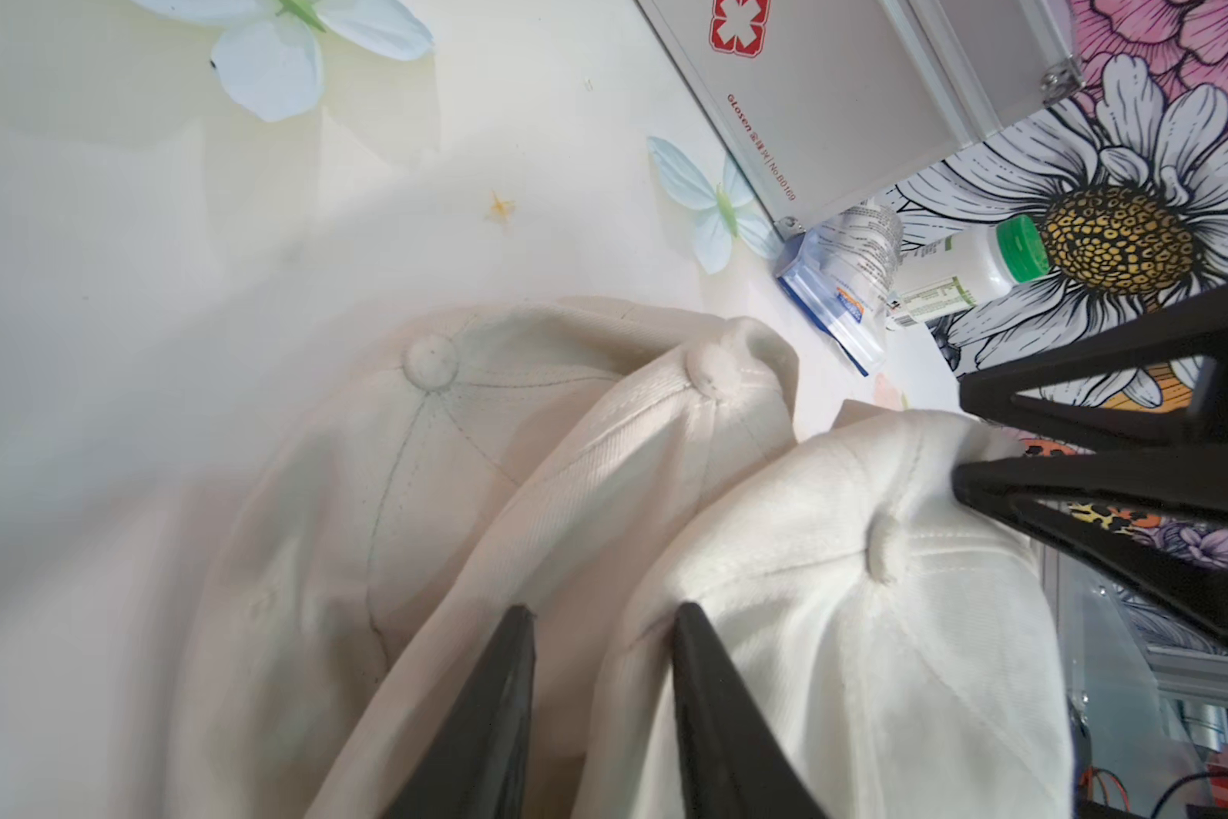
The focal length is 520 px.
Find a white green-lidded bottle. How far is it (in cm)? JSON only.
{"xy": [961, 271], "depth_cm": 35.1}
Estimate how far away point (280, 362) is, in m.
0.169
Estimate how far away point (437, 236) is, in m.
0.213
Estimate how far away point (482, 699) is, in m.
0.073
